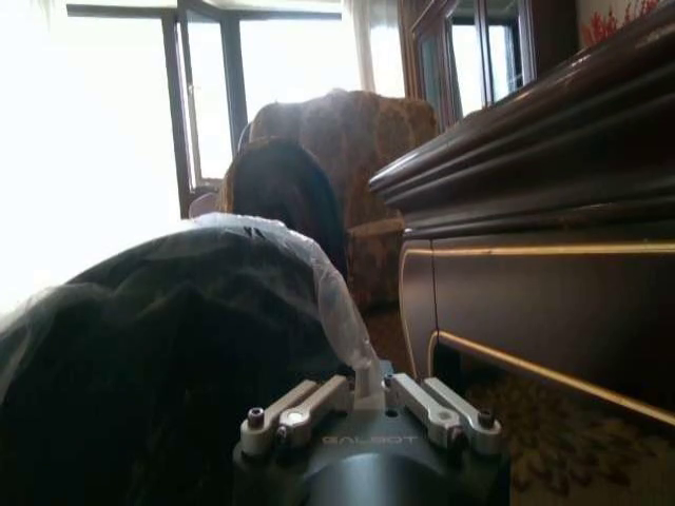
the surface at (x=546, y=81) or the surface at (x=300, y=70) nearer to camera
(A) the surface at (x=546, y=81)
(B) the surface at (x=300, y=70)
(A)
the surface at (x=306, y=200) or the surface at (x=425, y=103) nearer to camera
(A) the surface at (x=306, y=200)
(B) the surface at (x=425, y=103)
(A)
the surface at (x=251, y=35) or the surface at (x=75, y=172) nearer to camera
(A) the surface at (x=251, y=35)
(B) the surface at (x=75, y=172)
(B)
Does the surface at (x=657, y=348) lie beyond 2 feet of the camera?
(A) Yes
(B) No
(B)
